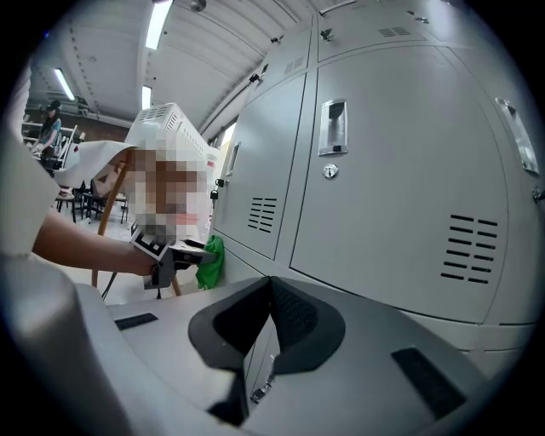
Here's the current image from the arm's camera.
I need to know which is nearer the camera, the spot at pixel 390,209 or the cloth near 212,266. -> The spot at pixel 390,209
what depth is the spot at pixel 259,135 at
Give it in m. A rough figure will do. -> 0.29 meters
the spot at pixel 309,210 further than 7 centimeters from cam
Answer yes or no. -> Yes
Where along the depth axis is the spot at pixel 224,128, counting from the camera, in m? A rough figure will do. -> 2.59 meters
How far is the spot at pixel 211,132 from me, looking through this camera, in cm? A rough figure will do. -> 274 centimeters
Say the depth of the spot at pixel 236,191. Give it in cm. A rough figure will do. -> 32 centimeters
